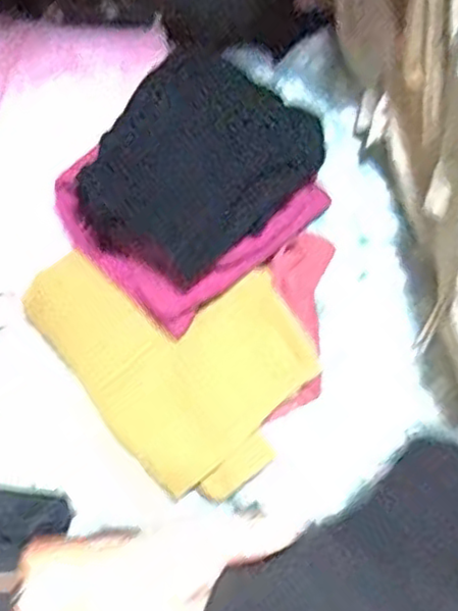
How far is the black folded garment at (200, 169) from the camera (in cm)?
85.5
